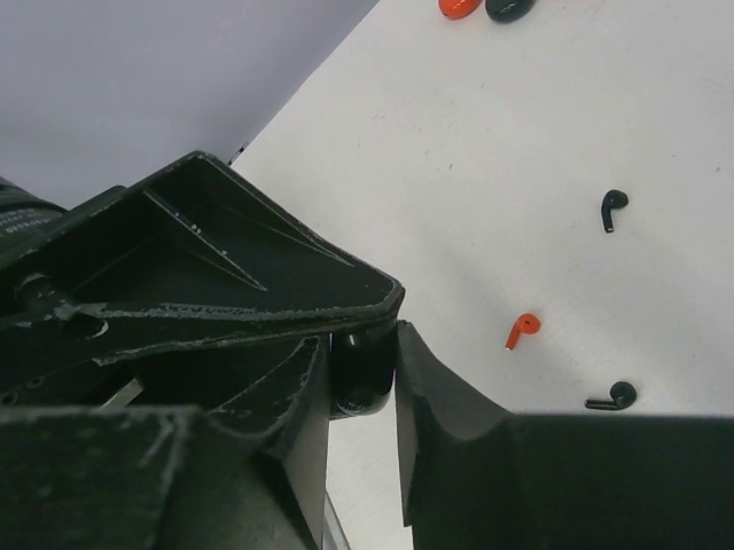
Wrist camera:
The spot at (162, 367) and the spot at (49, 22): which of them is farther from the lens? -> The spot at (49, 22)
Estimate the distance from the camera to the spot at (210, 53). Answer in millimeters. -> 619 millimetres
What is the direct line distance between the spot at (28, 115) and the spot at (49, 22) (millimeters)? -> 123 millimetres
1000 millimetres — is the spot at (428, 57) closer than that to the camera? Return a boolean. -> True
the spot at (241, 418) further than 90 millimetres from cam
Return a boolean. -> False
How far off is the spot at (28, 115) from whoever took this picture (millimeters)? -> 572 millimetres
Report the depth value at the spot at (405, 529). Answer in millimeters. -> 347 millimetres
